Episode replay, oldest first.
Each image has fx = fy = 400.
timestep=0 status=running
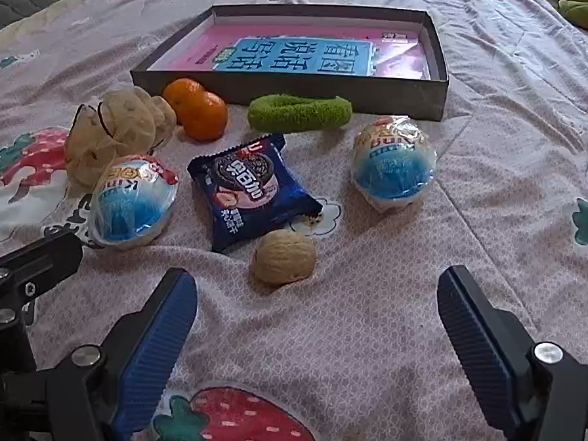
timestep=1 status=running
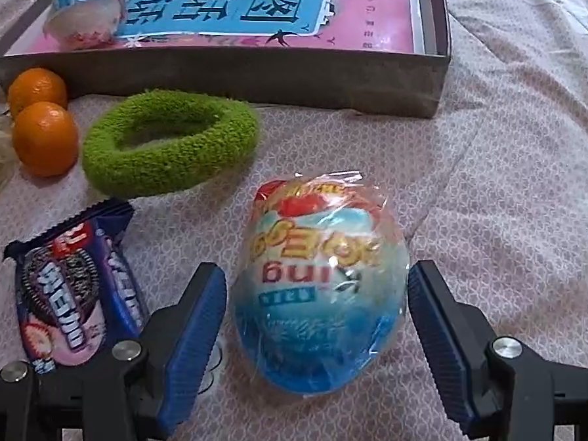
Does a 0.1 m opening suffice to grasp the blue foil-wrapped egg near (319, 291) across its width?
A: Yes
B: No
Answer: A: Yes
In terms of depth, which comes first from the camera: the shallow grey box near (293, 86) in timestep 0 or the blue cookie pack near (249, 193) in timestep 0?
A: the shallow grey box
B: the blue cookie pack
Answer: B: the blue cookie pack
